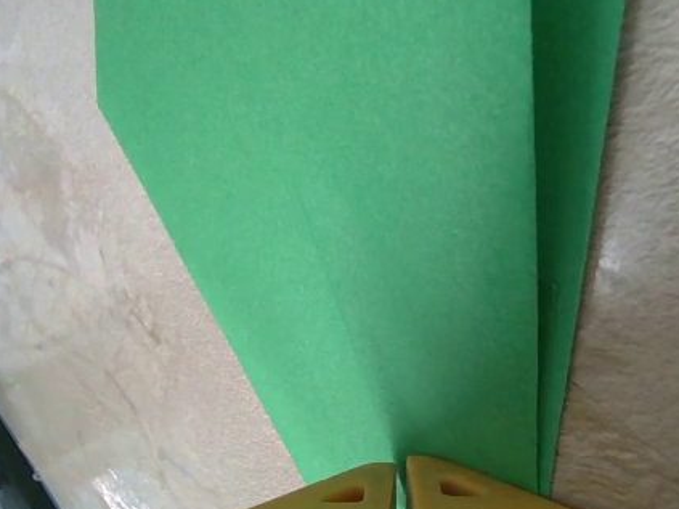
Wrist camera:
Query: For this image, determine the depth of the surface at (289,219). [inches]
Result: Approximately 3.7 inches.
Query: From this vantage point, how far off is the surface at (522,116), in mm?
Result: Approximately 59 millimetres.
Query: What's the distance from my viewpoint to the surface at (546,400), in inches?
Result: Approximately 2.7 inches.
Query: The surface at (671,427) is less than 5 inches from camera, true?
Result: Yes.
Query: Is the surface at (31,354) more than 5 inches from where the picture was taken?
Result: Yes.
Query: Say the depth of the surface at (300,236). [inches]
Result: Approximately 3.7 inches.
